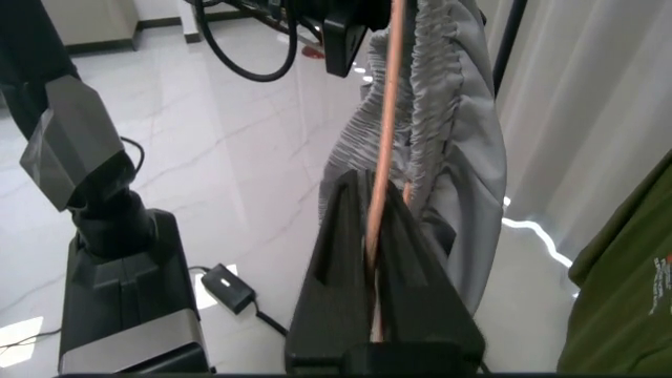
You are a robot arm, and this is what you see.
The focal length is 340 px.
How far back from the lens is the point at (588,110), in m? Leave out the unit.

1.14

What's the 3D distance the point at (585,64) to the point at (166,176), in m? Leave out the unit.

1.89

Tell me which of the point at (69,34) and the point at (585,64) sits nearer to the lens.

point at (585,64)

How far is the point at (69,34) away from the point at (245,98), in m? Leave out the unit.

1.77

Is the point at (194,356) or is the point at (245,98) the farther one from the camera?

point at (245,98)

